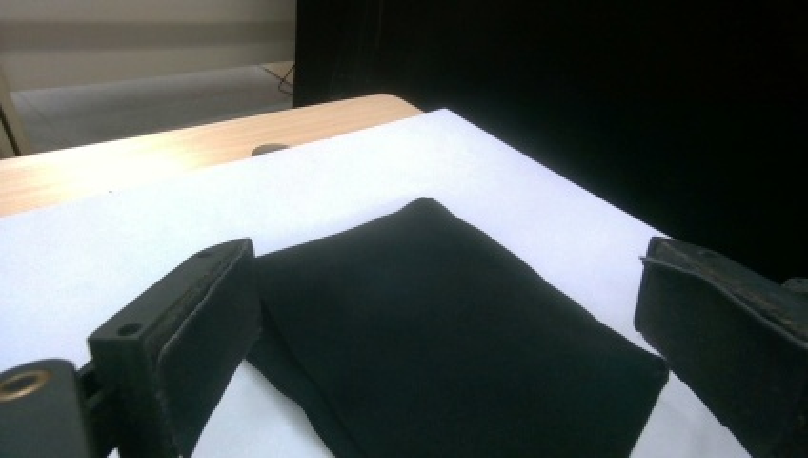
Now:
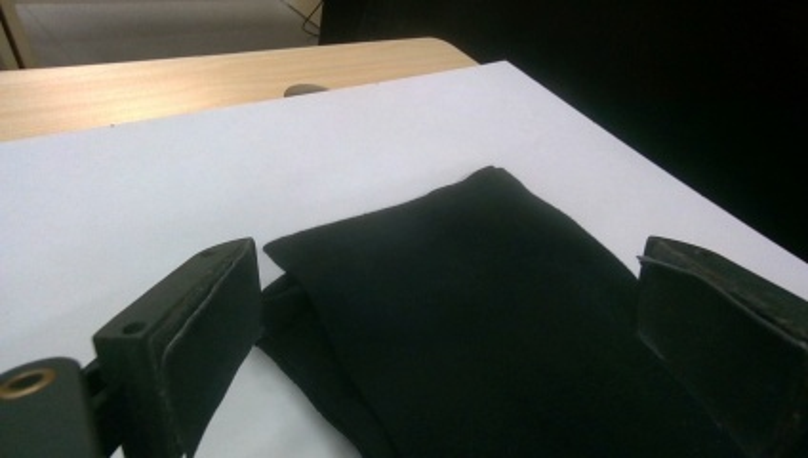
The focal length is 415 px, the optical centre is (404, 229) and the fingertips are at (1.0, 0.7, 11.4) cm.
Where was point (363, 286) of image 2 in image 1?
[313, 296]
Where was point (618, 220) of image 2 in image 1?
[536, 236]
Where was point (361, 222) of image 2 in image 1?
[309, 247]
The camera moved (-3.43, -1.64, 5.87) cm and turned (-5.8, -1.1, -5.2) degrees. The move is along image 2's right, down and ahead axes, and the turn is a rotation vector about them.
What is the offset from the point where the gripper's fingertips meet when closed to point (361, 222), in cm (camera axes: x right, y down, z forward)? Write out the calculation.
Match in image 1: (309, 247)
Lens distortion: small
Corrected for the turn = (309, 247) rotated by (5.8, 1.1, 5.2) degrees = (318, 197)
Parallax in x = 318 - 361 = -43 px
Pixels from centre = 318 - 404 = -86 px
Depth = (focal length × move right - pixels from centre × move ahead) / parallax = (415 × (-3.43) - (-86) × 5.87) / (-43) = (-1423.45 - (-504.82)) / (-43) = -918.63 / (-43) = 21.4 cm
Right of the camera = (x - centre x) × depth / focal length = (361 - 404) × 21.4 / 415 = -2.2 cm
Down from the camera = (y - centre y) × depth / focal length = (222 - 229) × 21.4 / 415 = -0.4 cm
From the fingertips = (right, down, depth) - fingertips = (-2.2, -0.4, 21.4) - (1.0, 0.7, 11.4) = (-3.2, -1.1, 10.0) cm
Is that point where the fingertips would close? no
